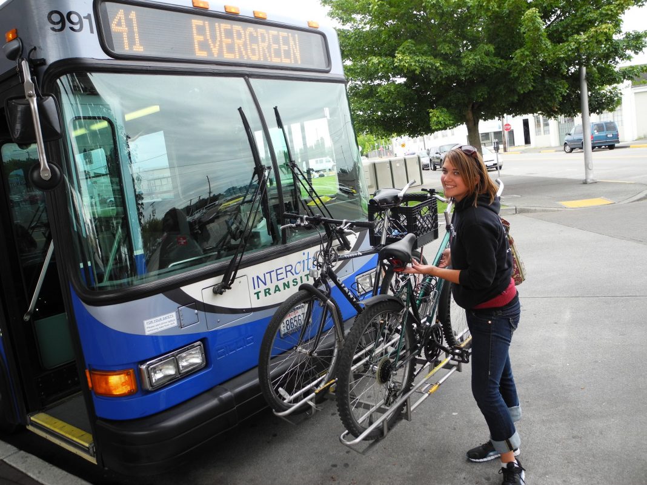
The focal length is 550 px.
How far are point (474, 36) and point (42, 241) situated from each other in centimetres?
1287

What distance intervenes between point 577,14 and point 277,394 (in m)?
13.4

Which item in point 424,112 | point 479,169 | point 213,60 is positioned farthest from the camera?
point 424,112

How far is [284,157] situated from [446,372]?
2259 mm

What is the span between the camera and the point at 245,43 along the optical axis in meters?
3.63

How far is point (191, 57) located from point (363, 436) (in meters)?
2.42

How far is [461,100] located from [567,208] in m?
4.16

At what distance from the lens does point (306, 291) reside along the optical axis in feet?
11.0

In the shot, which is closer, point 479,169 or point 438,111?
point 479,169

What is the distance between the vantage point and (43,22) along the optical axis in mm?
2736

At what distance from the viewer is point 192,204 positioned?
10.6 feet

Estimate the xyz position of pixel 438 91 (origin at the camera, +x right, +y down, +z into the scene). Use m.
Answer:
(3.15, -4.14, 15.05)

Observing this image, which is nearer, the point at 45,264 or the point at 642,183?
the point at 45,264

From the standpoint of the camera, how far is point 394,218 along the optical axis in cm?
380

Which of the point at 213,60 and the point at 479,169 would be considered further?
the point at 213,60

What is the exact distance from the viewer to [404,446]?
355cm

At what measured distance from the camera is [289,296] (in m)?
3.42

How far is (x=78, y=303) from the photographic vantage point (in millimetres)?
2928

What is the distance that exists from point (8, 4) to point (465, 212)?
266cm

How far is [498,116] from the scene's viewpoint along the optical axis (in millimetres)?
15977

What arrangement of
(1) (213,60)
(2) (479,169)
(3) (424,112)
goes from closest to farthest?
(2) (479,169)
(1) (213,60)
(3) (424,112)

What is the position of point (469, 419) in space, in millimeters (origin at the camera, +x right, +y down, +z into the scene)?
(1014, 1225, 3801)

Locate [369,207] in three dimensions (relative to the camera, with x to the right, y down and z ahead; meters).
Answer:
(0.32, -0.24, 3.86)
